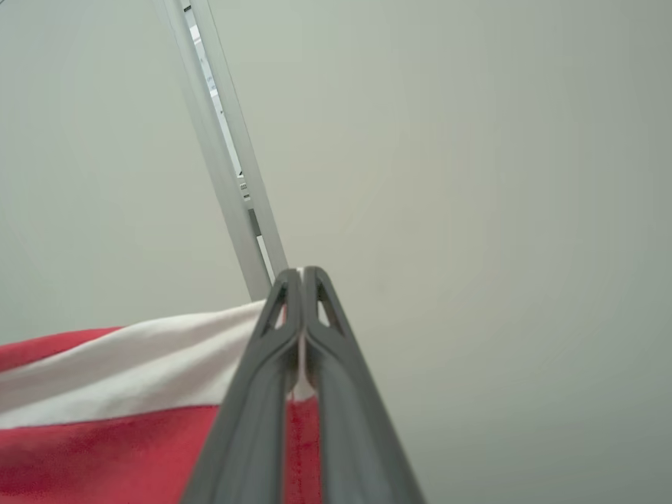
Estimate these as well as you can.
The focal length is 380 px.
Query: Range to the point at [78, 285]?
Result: Roughly 0.674 m
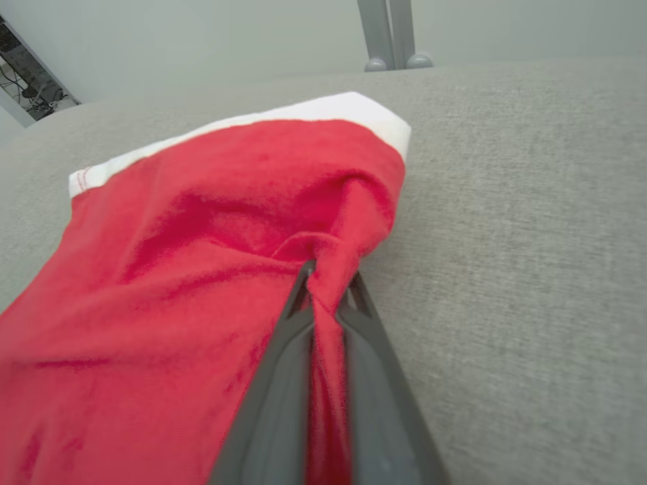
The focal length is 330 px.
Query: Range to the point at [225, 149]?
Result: Roughly 0.120 m
